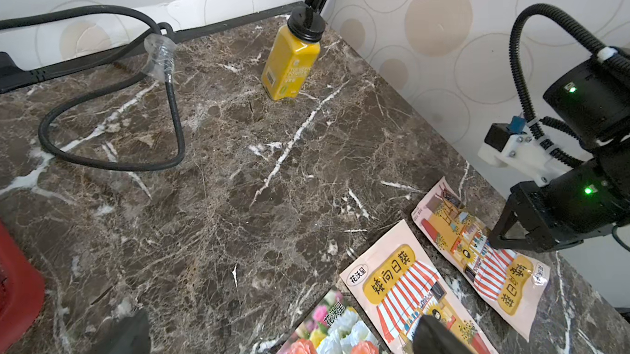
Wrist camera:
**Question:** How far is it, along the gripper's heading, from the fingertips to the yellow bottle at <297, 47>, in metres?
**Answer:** 0.305 m from the fingertips.

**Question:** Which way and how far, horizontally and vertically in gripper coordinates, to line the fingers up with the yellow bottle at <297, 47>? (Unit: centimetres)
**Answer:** The gripper should go 2.3 cm to the right and 3.3 cm up.

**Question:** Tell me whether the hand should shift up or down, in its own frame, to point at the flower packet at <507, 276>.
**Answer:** To aim directly at the flower packet at <507, 276>, the end effector must shift, in its own frame, down.

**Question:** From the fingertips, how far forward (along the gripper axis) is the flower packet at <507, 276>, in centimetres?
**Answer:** Approx. 22.9 cm.

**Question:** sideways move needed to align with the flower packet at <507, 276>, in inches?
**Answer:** Just about 11.6 in to the right.

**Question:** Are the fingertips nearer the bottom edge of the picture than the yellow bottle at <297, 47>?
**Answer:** Yes.

